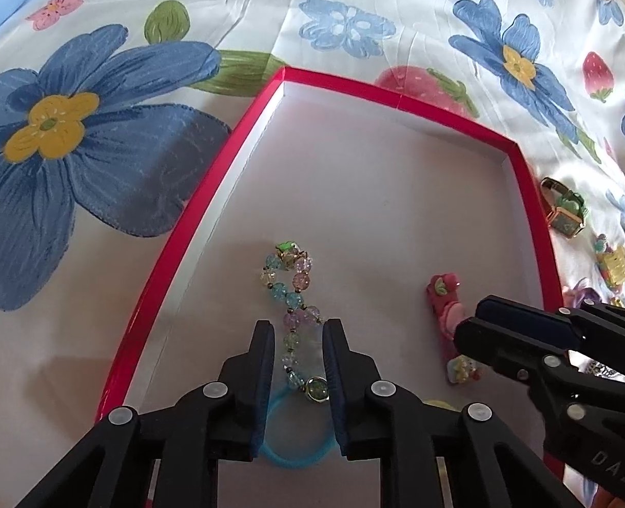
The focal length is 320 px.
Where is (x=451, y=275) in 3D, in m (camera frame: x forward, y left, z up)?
(0.158, -0.075, -0.012)

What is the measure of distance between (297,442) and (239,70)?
0.864ft

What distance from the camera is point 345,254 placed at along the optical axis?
0.558 ft

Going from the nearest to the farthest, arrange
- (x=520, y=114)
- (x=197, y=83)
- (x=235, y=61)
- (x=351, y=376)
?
(x=351, y=376) → (x=197, y=83) → (x=235, y=61) → (x=520, y=114)

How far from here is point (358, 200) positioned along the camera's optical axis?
7.51 inches

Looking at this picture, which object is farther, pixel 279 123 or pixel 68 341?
pixel 279 123

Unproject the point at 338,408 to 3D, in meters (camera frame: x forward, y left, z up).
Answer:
(0.077, -0.007, -0.041)

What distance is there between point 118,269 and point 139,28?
10.17 inches

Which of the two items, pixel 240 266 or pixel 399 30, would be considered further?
pixel 399 30

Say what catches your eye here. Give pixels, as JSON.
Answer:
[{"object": "blue hair tie", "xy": [292, 442]}, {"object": "bead bracelet", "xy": [292, 293]}]

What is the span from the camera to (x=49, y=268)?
121mm

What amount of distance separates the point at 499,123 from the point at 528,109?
0.400ft

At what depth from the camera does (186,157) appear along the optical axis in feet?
0.571

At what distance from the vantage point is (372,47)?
0.951ft

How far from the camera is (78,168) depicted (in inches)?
5.95

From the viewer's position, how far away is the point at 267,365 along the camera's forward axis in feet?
0.312

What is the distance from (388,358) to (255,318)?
0.066 meters

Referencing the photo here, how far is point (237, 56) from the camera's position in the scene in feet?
0.764
